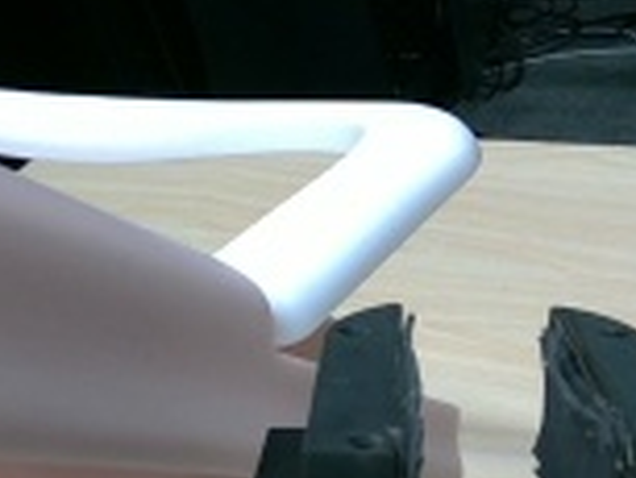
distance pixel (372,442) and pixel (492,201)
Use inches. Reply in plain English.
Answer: The vector from pixel (372,442) to pixel (492,201) has a length of 17.4 inches.
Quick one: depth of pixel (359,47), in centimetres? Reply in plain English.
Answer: The z-distance from the camera to pixel (359,47) is 167.7 centimetres.
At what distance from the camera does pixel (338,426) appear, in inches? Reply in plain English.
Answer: The z-distance from the camera to pixel (338,426) is 3.1 inches.
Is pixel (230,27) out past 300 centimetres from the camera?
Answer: No
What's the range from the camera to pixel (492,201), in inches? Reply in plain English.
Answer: The z-distance from the camera to pixel (492,201) is 19.9 inches.
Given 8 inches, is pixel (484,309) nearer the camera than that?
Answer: No
